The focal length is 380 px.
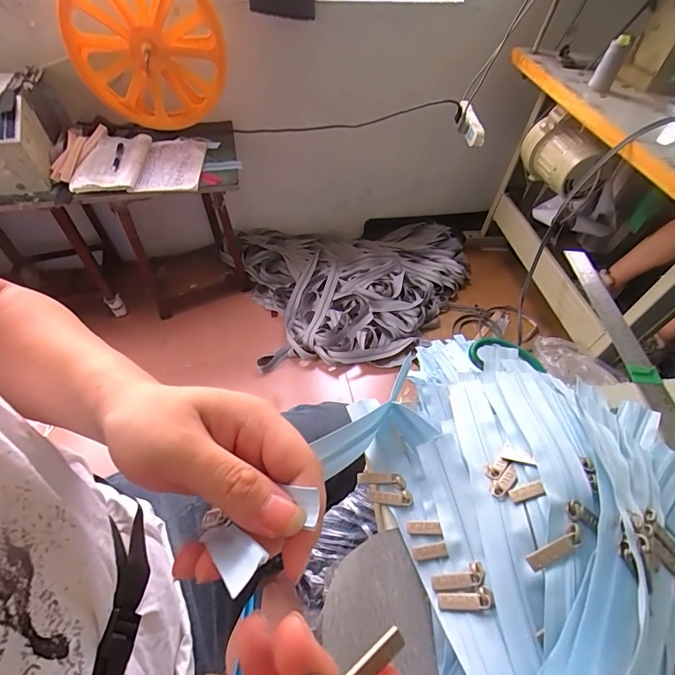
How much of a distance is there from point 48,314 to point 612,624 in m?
0.449

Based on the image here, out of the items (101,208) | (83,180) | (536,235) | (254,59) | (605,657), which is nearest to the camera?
(605,657)

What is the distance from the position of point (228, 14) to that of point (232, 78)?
162 millimetres

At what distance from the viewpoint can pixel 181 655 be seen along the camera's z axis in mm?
356

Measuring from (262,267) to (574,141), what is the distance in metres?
1.073

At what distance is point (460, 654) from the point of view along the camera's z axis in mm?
240

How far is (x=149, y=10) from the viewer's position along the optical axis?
0.831 m

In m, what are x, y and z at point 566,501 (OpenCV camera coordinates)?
(0.156, 0.112, 0.256)

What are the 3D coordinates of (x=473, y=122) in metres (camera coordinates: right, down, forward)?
(0.438, -0.690, 1.212)

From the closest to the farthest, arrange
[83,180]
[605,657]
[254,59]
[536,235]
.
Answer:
1. [605,657]
2. [83,180]
3. [254,59]
4. [536,235]

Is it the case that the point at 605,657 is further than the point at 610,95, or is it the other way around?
the point at 610,95

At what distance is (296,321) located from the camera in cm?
131.9

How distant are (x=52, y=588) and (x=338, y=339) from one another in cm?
105.5

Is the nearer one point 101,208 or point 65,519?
point 65,519

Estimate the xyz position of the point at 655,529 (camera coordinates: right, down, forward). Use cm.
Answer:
(22.3, 13.5, 26.4)

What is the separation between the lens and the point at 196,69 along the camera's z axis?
941 millimetres

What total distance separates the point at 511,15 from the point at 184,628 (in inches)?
77.48

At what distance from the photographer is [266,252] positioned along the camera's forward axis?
141.6 cm

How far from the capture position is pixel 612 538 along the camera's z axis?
24.3cm

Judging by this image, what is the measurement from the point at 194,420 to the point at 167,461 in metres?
0.022

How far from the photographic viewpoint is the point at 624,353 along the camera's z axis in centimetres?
44.4

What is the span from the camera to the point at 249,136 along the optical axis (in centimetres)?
128.1

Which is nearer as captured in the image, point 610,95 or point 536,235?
point 610,95
